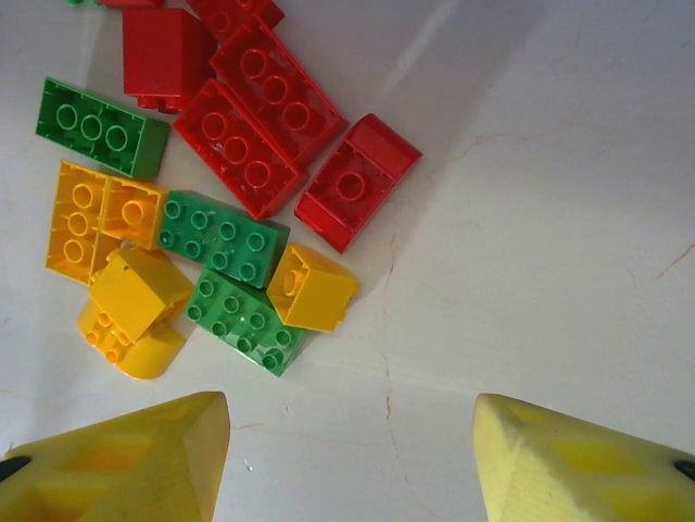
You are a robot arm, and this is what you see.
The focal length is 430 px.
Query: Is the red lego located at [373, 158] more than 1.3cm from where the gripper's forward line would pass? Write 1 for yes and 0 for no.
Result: 1
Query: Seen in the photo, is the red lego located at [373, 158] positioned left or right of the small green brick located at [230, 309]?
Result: right
